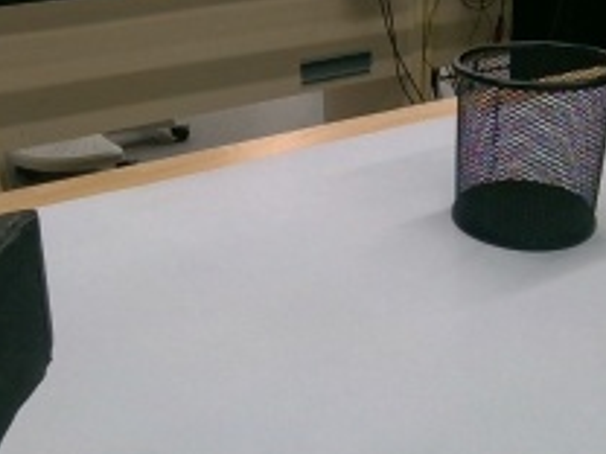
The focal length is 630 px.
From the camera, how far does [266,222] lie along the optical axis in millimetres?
406

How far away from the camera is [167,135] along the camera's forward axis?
7.372 ft

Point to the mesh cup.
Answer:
[537, 144]

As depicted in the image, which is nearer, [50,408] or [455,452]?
[455,452]

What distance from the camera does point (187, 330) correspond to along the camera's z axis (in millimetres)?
309

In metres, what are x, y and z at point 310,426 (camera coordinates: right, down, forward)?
(0.002, 0.078, 0.252)

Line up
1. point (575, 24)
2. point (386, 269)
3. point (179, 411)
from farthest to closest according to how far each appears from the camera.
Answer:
1. point (575, 24)
2. point (386, 269)
3. point (179, 411)

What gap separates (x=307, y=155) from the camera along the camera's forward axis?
50.2cm

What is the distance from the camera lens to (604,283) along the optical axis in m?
0.330

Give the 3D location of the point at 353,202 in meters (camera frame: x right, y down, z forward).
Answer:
(0.033, -0.017, 0.426)

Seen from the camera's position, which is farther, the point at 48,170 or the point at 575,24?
the point at 48,170

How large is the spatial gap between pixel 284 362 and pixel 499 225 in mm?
154

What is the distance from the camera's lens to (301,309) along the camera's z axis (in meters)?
0.322

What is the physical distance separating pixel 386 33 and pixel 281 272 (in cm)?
145.6

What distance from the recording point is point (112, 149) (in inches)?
77.33

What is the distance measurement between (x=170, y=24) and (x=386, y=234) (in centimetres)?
120.3

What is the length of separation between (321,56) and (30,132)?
2.448 ft

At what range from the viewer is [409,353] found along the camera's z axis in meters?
0.289
